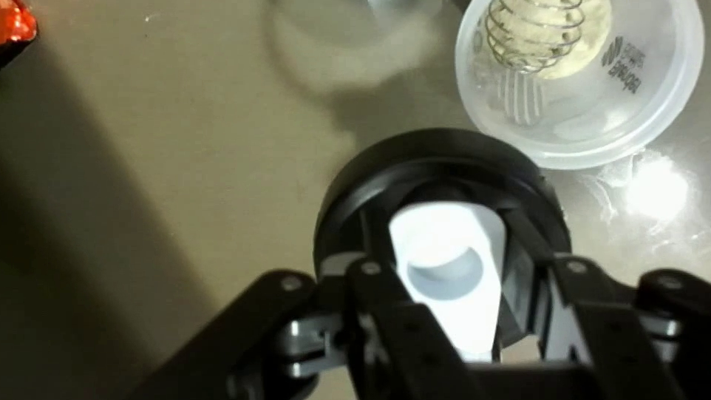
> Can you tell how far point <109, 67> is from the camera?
16.1 inches
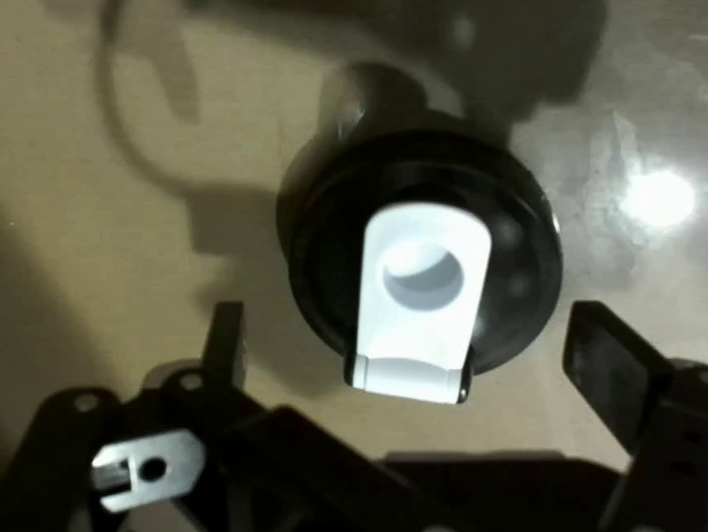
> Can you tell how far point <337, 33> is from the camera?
7.4 inches
